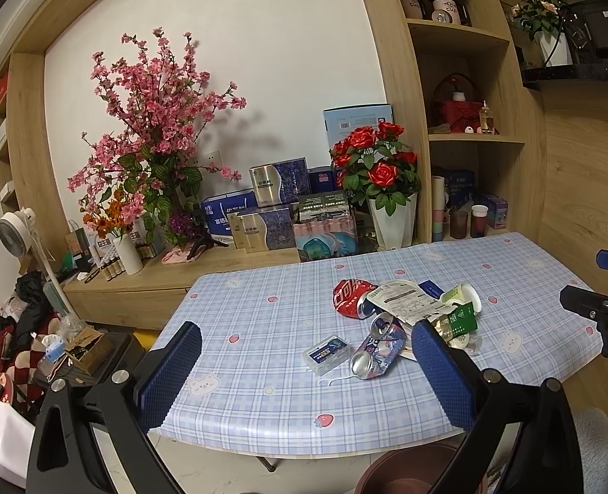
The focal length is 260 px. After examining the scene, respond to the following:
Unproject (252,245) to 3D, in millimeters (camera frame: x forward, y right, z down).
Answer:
(1037, -210, -5)

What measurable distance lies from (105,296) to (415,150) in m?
1.503

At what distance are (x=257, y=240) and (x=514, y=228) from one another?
104.7 cm

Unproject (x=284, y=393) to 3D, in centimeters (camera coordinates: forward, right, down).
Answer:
(40.0, -3.5, 25.6)

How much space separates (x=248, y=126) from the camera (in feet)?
3.371

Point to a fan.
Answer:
[20, 231]

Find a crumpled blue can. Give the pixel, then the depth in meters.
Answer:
(376, 349), 0.418 meters

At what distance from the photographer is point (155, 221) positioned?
1.138 m

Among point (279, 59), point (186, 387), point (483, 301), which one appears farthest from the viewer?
point (279, 59)

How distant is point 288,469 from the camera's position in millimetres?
601

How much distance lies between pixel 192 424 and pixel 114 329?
47.10 inches

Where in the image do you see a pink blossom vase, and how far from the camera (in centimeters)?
[129,254], 105.1 centimeters

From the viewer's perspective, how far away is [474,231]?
2.643 ft

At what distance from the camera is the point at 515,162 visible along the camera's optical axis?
68.0 cm

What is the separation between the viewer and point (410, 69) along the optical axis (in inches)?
22.67

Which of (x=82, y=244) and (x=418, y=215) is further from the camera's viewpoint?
(x=82, y=244)

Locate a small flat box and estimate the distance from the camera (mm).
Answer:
(328, 350), 443 mm

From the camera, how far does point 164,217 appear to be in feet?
3.490

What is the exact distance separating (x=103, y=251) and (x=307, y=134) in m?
1.347

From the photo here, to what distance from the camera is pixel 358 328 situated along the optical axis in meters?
0.519

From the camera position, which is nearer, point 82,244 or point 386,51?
point 386,51
